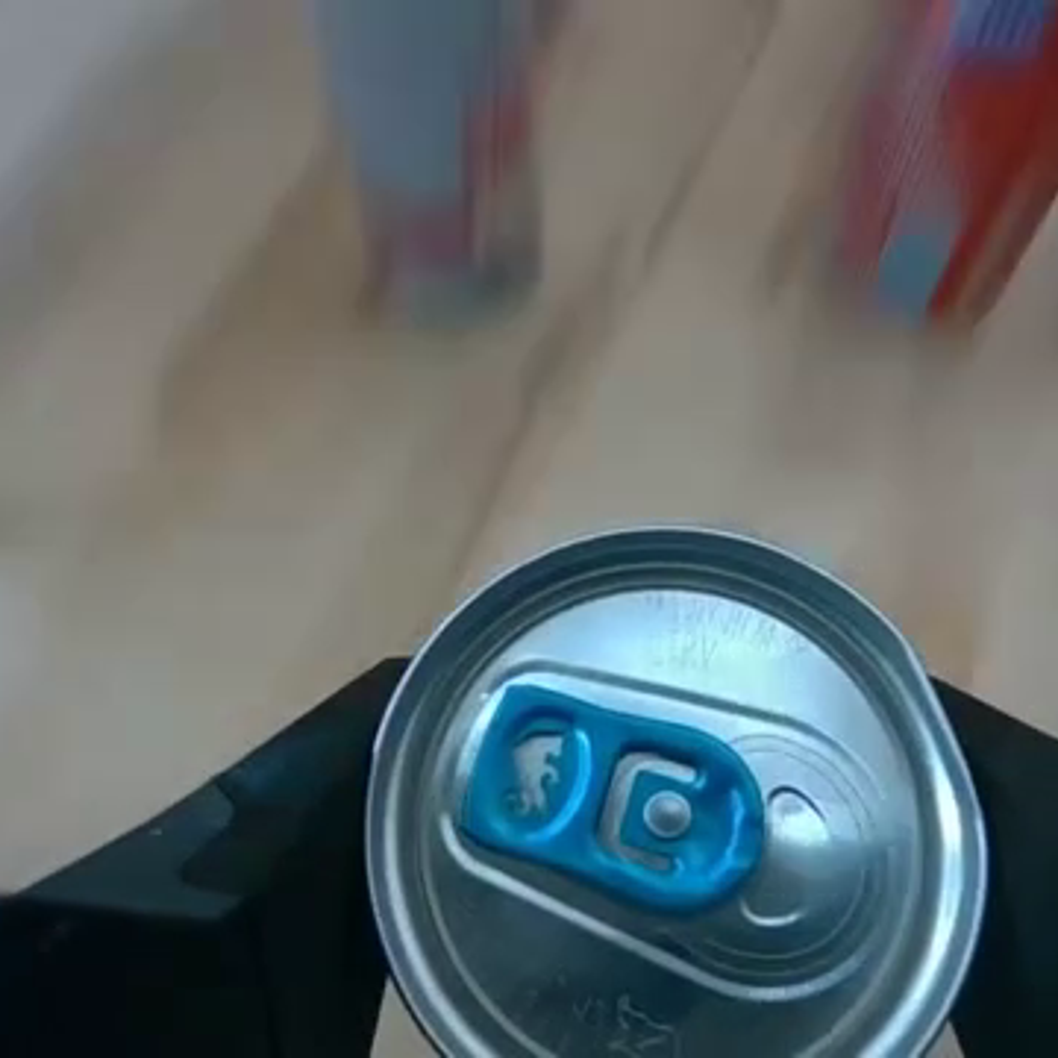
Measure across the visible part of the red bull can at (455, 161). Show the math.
Physical size ≈ 4.9 cm
Edge pixels: (353, 163), (532, 160)
Size in pixels = √((532 − 353)² + (163 − 160)²) = 179 px
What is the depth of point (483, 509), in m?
0.286
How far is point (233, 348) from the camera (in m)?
0.315
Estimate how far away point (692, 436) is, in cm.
29.4
